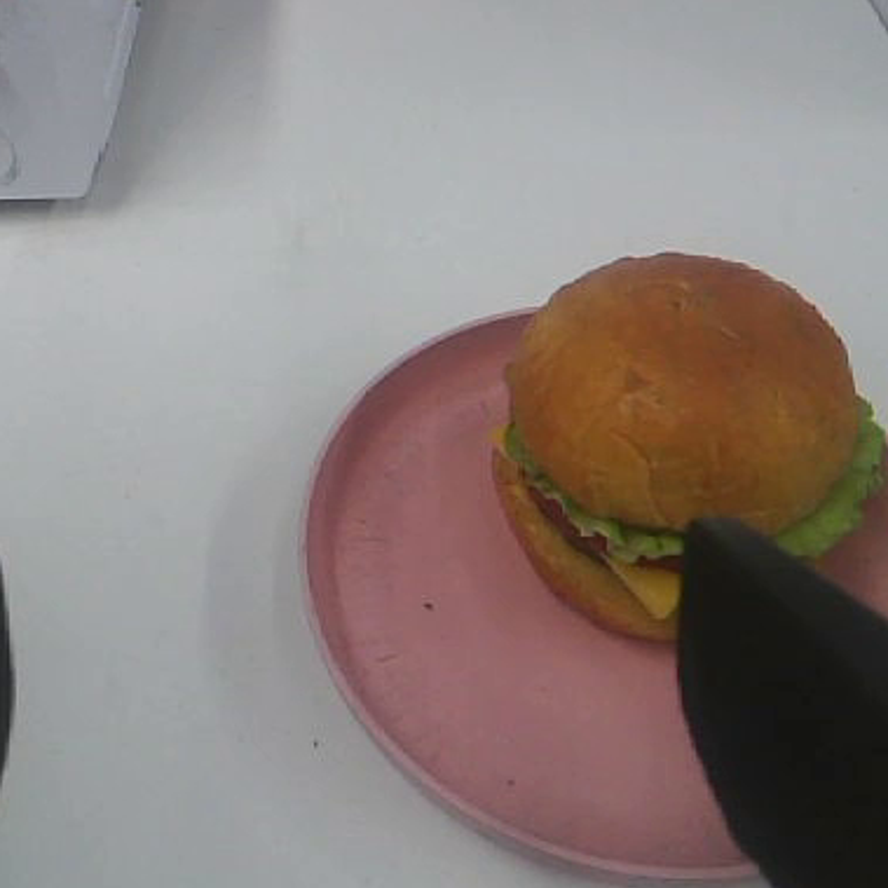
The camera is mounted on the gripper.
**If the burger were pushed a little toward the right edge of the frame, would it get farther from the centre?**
yes

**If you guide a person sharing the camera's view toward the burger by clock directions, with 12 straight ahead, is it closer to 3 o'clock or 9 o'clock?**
3 o'clock

